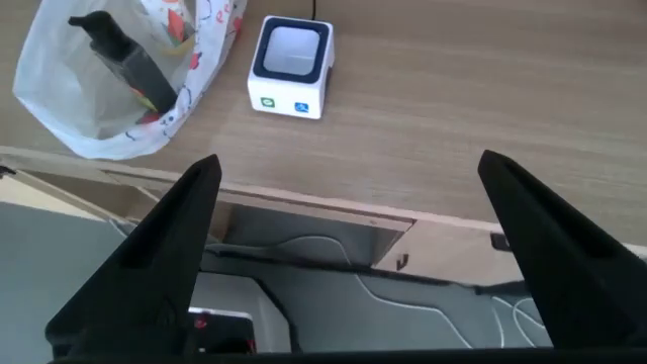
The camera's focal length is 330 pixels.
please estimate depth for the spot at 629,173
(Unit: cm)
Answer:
42.0 cm from the camera.
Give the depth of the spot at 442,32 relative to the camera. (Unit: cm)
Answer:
I'd say 50.8 cm.
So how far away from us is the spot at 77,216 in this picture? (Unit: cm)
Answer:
It's about 113.5 cm away.
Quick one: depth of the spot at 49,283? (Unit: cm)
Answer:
I'd estimate 105.1 cm.
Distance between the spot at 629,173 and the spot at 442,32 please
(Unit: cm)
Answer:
Roughly 31.3 cm in a straight line.
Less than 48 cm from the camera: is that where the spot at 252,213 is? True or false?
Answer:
false
